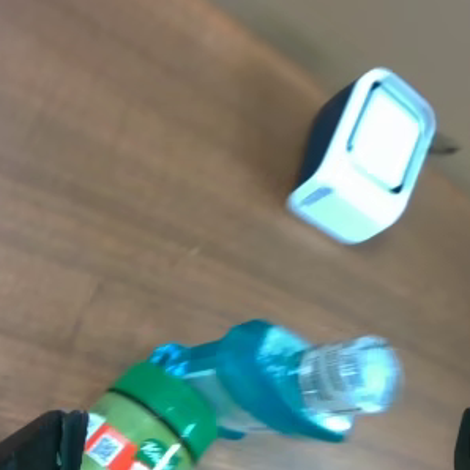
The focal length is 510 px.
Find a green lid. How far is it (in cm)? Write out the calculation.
Location: (149, 384)
Edge pixels: (130, 368), (212, 441)
Span in pixels = √((212 - 130)² + (441 - 368)²) = 110 px
Physical span ≈ 6.3 cm
Distance from the camera = focal length · physical span / span in pixels = 510 · 6.3 / 110 = 29.2 cm
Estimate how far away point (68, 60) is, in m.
0.367
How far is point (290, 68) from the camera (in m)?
0.507
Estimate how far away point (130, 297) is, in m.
0.344
